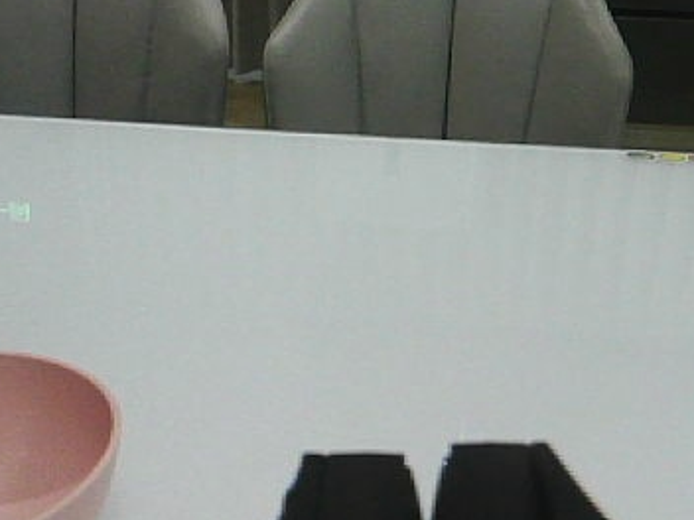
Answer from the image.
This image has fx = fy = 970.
### Along the viewing direction, how far away is pixel (667, 377)?
~53.3 centimeters

### Can you measure pixel (347, 249) to pixel (594, 201)?
~23.6 centimeters

### I need to know if pixel (454, 383) is closer than 70 centimeters to the camera. Write 1 for yes and 0 for no.
1

### pixel (347, 249) further from lens than pixel (373, 14)
Write 1 for yes and 0 for no.
0

### Pixel (292, 357) — depth?
~53.9 centimeters

### What's the distance between pixel (667, 377) and pixel (454, 383)?
~12.1 centimeters

### does pixel (359, 377) sit further than 74 centimeters away from the lens
Write 1 for yes and 0 for no.
0

